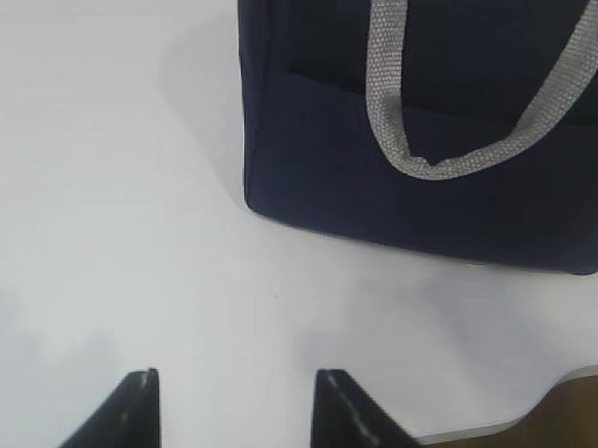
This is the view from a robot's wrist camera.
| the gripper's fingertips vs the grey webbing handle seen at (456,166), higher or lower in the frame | lower |
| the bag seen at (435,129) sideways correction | right: 3.1 inches |
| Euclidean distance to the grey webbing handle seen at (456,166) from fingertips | 6.1 inches |
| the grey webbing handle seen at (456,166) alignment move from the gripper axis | right: 3.4 inches, up: 1.1 inches |
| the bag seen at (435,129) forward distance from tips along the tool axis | 5.1 inches |
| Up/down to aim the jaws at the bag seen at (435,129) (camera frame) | up |
